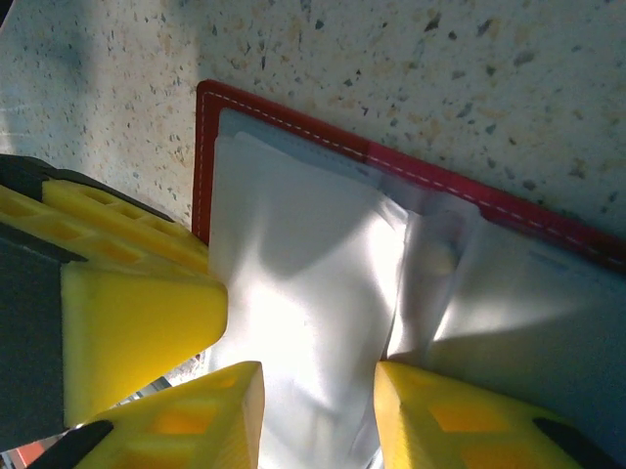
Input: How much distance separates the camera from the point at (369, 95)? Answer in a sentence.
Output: The z-distance from the camera to the point at (369, 95) is 3.1 in.
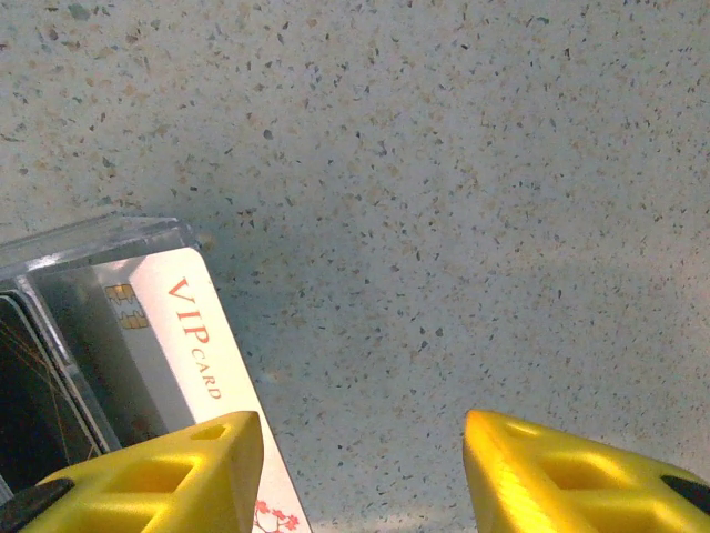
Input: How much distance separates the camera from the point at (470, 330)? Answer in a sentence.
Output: The z-distance from the camera to the point at (470, 330) is 7.9 in.
